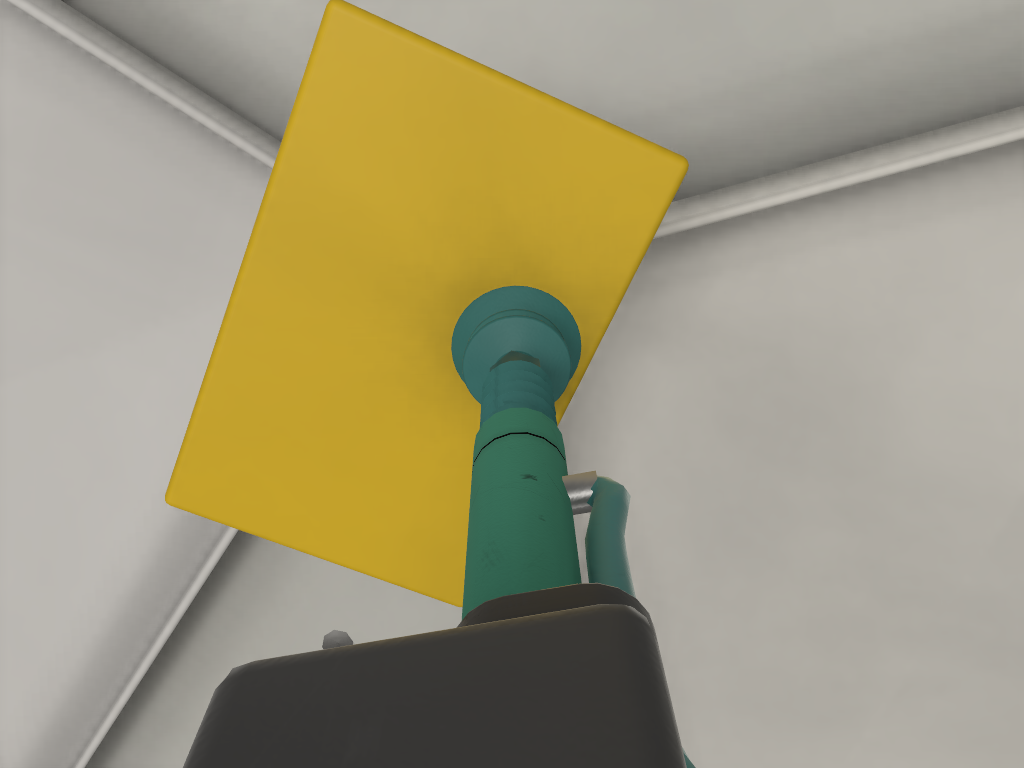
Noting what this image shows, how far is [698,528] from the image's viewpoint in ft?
1.330

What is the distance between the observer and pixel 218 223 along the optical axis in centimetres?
35.1

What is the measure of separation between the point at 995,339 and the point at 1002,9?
0.125 metres

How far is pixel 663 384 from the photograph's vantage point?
378mm

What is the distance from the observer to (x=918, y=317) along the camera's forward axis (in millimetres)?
366

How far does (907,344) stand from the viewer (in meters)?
0.371

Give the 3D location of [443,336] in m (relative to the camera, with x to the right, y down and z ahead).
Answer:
(-0.017, -0.012, 0.230)

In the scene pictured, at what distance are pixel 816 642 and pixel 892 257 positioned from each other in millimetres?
186

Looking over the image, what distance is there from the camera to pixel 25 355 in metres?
0.372

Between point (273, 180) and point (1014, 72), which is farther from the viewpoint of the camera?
point (1014, 72)

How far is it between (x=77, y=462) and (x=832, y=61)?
1.124 feet

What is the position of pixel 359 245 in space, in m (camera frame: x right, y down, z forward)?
(-0.037, -0.033, 0.221)

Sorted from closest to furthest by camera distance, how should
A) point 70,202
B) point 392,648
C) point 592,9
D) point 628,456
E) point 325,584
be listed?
point 392,648, point 592,9, point 70,202, point 628,456, point 325,584

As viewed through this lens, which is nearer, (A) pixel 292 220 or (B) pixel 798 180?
(A) pixel 292 220

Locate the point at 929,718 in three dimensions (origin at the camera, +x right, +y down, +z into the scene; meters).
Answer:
(0.205, 0.164, 0.449)

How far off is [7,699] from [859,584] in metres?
0.408

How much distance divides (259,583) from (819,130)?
0.307m

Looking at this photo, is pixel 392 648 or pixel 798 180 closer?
pixel 392 648

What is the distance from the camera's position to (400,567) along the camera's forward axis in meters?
0.258

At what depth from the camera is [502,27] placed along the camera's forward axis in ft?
1.072

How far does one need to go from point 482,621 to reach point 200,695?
38.1 cm

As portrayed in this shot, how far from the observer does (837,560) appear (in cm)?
41.2

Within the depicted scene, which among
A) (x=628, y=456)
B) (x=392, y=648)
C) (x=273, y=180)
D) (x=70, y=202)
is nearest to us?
(x=392, y=648)
